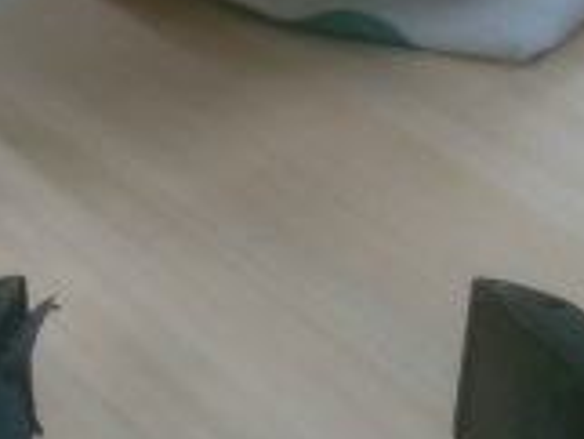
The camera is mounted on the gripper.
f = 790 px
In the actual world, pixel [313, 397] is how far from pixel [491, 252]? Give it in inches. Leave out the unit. 2.0
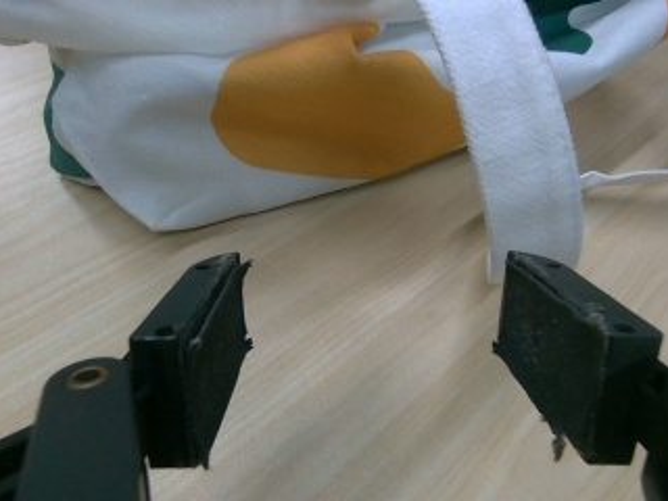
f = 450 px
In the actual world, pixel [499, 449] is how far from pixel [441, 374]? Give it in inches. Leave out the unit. 1.2
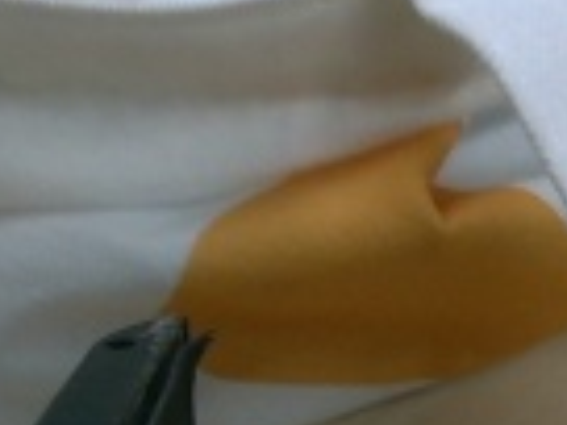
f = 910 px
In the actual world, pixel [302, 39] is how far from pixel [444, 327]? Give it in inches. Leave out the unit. 2.7
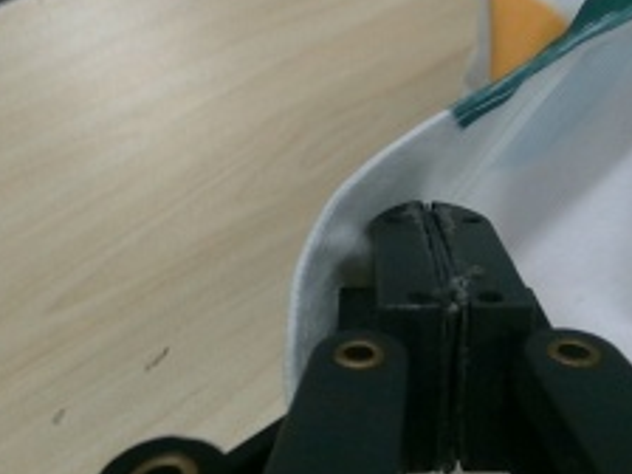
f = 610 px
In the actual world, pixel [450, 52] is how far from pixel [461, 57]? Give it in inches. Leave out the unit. 0.2
